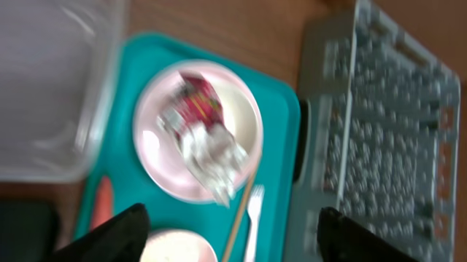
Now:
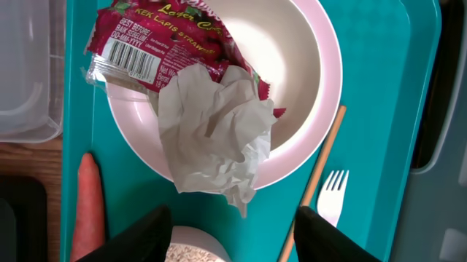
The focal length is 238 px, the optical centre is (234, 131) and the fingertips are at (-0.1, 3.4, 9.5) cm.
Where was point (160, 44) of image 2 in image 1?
[187, 111]
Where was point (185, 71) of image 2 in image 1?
[195, 126]
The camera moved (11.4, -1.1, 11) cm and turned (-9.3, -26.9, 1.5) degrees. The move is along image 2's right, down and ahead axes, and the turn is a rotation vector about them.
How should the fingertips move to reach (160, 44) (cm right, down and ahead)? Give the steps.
Same point in image 1: (187, 111)
Lens distortion: small
Corrected for the turn = (187, 111) rotated by (9.3, 26.9, -1.5) degrees = (300, 69)
Disparity in x = 300 - 160 = 140 px
Pixels from centre = 300 - 234 = 66 px
Depth = (focal length × move right - pixels from centre × move ahead) / disparity = (238 × 11.4 - 66 × 11) / 140 = (2713.2 - 726) / 140 = 1987.2 / 140 = 14.2 cm
Right of the camera = (x - centre x) × depth / focal length = (160 - 234) × 14.2 / 238 = -4.4 cm
Down from the camera = (y - centre y) × depth / focal length = (44 - 131) × 14.2 / 238 = -5.2 cm
Offset = (right, down, depth) - fingertips = (-4.4, -5.2, 14.2) - (-0.1, 3.4, 9.5) = (-4.3, -8.6, 4.7) cm
Would closing now pinch that exact spot? no
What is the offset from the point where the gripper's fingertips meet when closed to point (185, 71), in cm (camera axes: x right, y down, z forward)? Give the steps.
Same point in image 1: (195, 126)
Lens distortion: small
Corrected for the turn = (195, 126) rotated by (9.3, 26.9, -1.5) degrees = (309, 85)
Disparity in x = 309 - 185 = 124 px
Pixels from centre = 309 - 234 = 75 px
Depth = (focal length × move right - pixels from centre × move ahead) / disparity = (238 × 11.4 - 75 × 11) / 124 = (2713.2 - 825) / 124 = 1888.2 / 124 = 15.2 cm
Right of the camera = (x - centre x) × depth / focal length = (185 - 234) × 15.2 / 238 = -3.1 cm
Down from the camera = (y - centre y) × depth / focal length = (71 - 131) × 15.2 / 238 = -3.8 cm
Offset = (right, down, depth) - fingertips = (-3.1, -3.8, 15.2) - (-0.1, 3.4, 9.5) = (-3.0, -7.2, 5.7) cm
Would closing now pinch that exact spot? no
